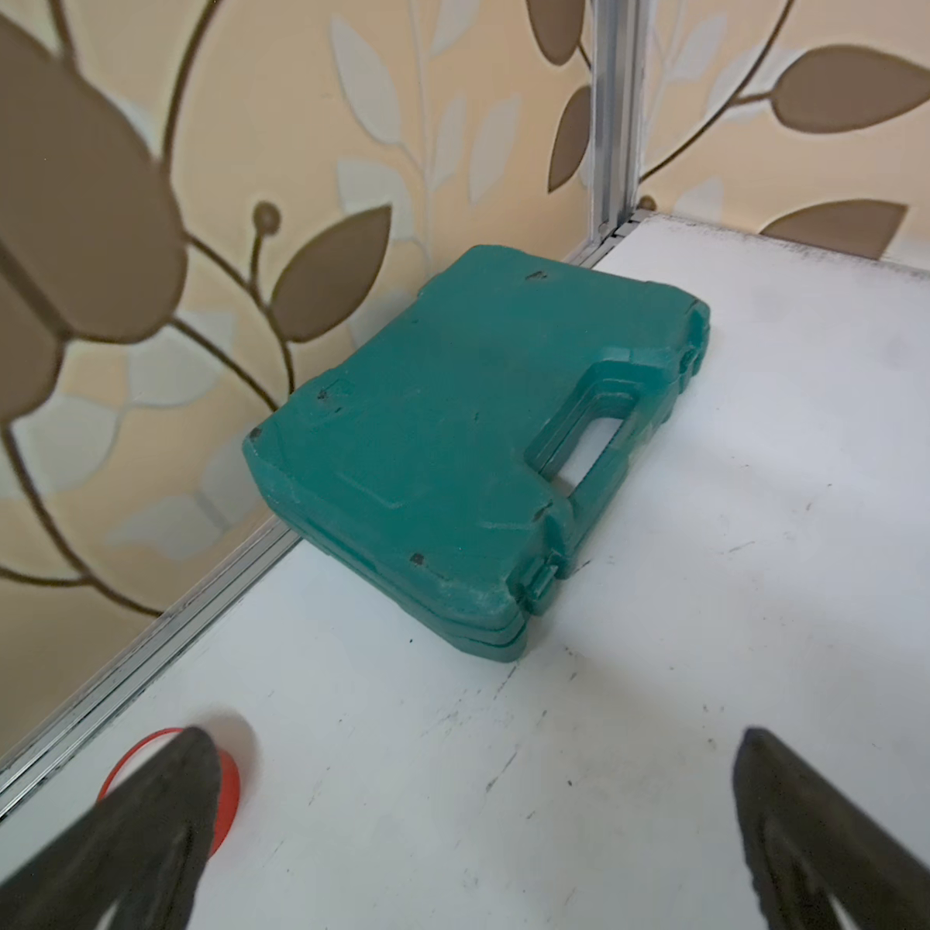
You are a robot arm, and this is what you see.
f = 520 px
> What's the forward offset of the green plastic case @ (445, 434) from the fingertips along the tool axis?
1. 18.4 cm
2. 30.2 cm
1
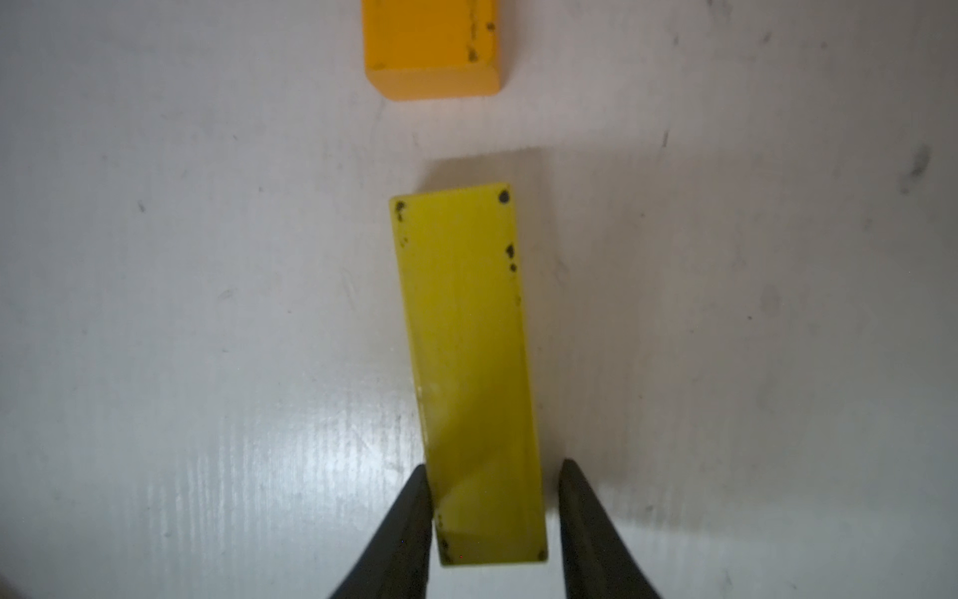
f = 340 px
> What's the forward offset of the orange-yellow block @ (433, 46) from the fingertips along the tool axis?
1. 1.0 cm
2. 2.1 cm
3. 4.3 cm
2
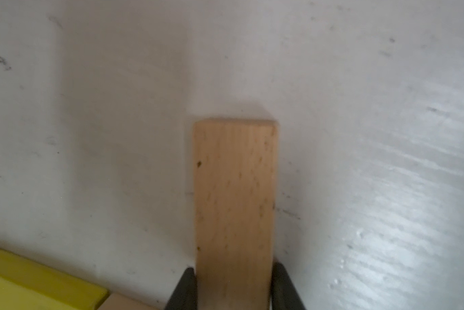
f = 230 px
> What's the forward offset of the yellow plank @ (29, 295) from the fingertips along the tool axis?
0.7 cm
